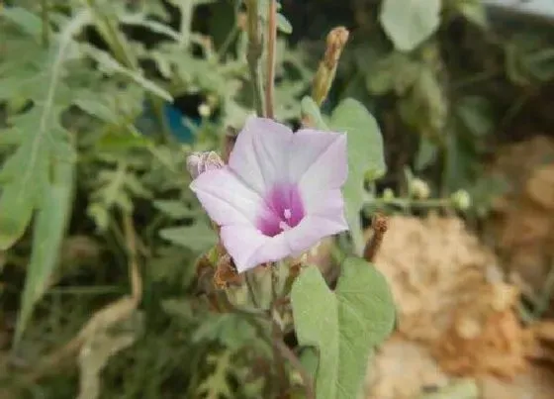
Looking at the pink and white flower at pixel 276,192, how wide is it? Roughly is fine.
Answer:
0.03 meters
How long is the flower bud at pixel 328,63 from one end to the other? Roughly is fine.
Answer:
0.02 meters
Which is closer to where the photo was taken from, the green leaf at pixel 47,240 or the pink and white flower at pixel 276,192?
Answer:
the pink and white flower
